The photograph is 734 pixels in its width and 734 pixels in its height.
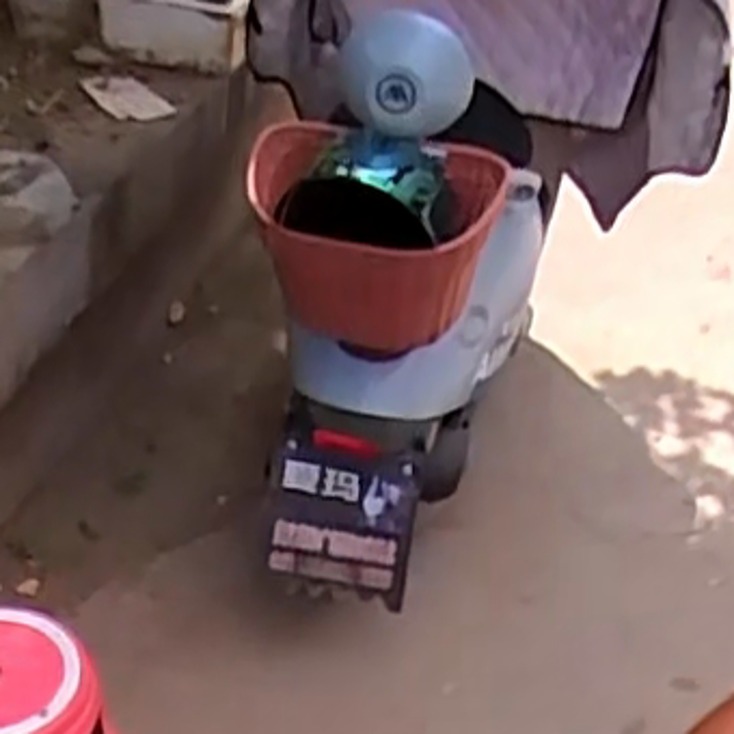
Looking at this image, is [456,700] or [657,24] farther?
[657,24]

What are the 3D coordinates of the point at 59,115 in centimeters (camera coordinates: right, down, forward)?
(-62.4, -50.9, 259.8)

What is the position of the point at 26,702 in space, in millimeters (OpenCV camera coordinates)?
(-427, 422, 1579)

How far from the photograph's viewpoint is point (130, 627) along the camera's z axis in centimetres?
196.7

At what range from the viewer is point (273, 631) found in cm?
202.2

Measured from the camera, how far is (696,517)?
7.948ft

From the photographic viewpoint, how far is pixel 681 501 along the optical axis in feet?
8.146

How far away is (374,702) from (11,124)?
1.384 metres

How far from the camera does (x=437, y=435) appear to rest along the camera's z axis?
6.220 ft

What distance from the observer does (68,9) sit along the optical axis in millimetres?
2780

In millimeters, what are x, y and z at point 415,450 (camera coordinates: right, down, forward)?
(68, 119, 1851)

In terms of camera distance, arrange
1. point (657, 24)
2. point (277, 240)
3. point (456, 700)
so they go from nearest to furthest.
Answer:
point (277, 240) → point (456, 700) → point (657, 24)

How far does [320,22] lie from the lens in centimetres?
262.9

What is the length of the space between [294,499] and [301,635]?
0.936 ft

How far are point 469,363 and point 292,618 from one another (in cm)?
49.4

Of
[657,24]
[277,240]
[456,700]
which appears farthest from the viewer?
[657,24]

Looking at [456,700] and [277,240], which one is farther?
[456,700]

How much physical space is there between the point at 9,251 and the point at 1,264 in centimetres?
5.2

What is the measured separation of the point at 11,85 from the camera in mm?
2663

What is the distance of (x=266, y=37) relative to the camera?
2.637 metres

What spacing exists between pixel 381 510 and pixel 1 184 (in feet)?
3.163

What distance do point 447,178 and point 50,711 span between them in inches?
32.82
